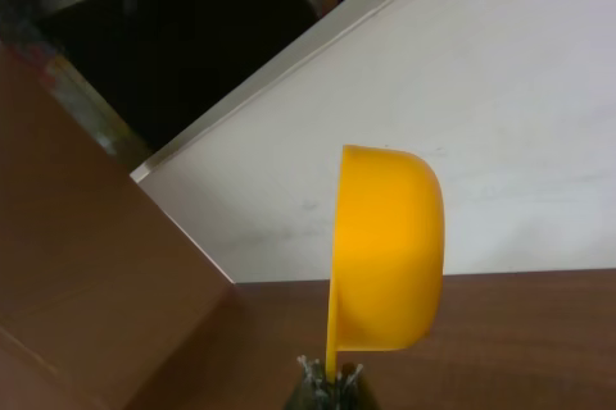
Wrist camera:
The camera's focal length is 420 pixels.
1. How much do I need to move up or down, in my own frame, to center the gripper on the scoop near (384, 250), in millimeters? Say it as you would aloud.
Twenty-eight millimetres up
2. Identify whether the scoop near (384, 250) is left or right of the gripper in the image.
Right
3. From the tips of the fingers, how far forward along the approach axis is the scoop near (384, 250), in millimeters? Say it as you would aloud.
Twelve millimetres
